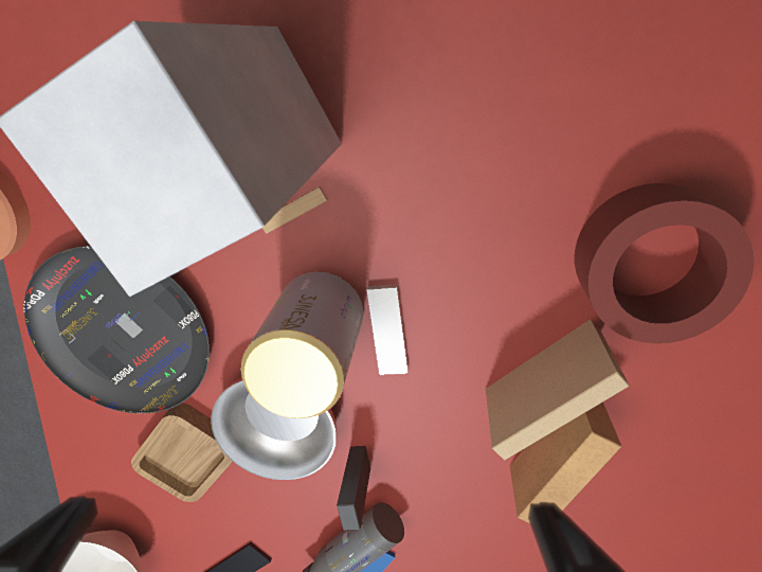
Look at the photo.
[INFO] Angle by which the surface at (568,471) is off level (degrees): 1
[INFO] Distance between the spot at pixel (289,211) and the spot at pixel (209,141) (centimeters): 21.8
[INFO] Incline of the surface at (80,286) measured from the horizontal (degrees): 0
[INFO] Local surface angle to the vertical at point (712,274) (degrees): 0
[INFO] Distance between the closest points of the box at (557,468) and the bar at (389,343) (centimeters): 13.7
